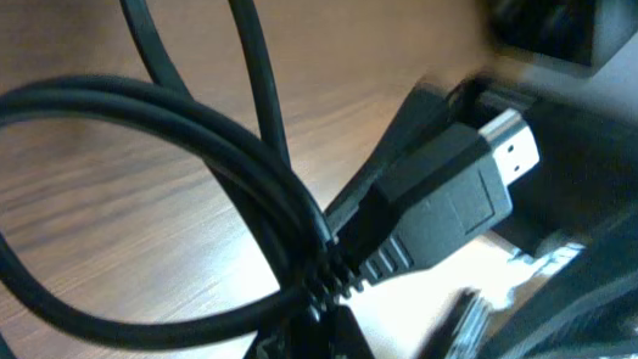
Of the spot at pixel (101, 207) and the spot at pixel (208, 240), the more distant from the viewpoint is the spot at pixel (208, 240).
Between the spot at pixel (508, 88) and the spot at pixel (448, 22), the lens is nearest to the spot at pixel (508, 88).
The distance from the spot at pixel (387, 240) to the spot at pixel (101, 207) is 0.18 m.
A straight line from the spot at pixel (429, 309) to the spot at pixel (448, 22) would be 0.41 m long.
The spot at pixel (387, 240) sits 0.09 m from the camera.
